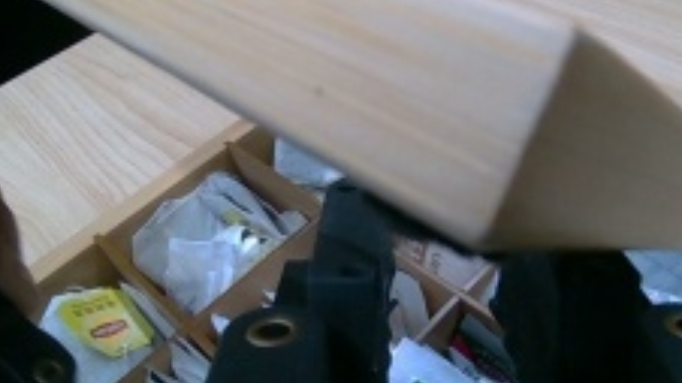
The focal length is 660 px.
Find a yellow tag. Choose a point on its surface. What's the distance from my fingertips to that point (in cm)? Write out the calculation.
Where the fingertips would meet: at (443, 212), depth ~ 11.2 cm
Yellow tag: at (101, 318), depth ~ 25.4 cm
Ahead = object depth - fingertip depth = 25.4 - 11.2 = 14.2 cm
Right of the fingertips ~ -12.1 cm
Down from the fingertips ~ 4.9 cm
Straight-line distance = sqrt(ahead**2 + right**2 + down**2) = sqrt(14.2**2 + (-12.1)**2 + 4.9**2) = 19.3 cm
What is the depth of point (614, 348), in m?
0.074
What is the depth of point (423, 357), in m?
0.203
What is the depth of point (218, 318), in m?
0.236
